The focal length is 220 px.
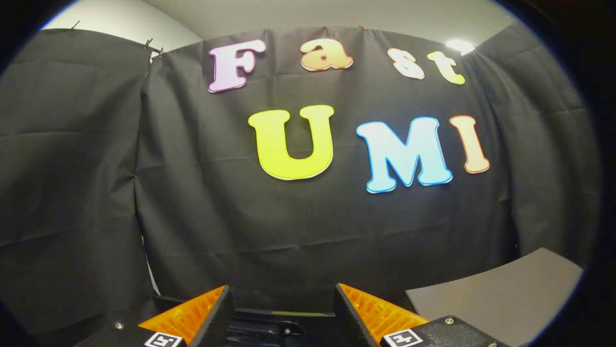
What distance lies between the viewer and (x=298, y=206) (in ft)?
2.526

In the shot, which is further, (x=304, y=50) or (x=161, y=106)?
(x=304, y=50)

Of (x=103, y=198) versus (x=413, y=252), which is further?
(x=413, y=252)

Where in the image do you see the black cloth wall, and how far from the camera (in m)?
(228, 217), 0.722 m

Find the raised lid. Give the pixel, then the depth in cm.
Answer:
(261,332), 21.1 cm

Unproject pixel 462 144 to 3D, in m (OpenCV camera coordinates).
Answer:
(0.682, -0.170, 0.775)

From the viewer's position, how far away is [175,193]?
67.1 centimetres

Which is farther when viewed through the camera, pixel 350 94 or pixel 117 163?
pixel 350 94

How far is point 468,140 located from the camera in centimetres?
77.4

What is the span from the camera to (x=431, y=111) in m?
0.813

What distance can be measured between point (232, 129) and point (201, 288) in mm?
719

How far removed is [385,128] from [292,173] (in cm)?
42.0

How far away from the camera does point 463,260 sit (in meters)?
0.712

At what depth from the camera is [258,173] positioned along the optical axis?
78.2 centimetres

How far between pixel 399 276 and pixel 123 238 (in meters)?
1.046

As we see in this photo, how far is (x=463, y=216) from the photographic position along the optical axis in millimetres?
737

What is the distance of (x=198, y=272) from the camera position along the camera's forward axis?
0.642 meters

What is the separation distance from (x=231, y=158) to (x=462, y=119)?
1.021 metres

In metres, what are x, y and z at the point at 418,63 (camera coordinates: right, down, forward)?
(0.573, -0.664, 0.874)
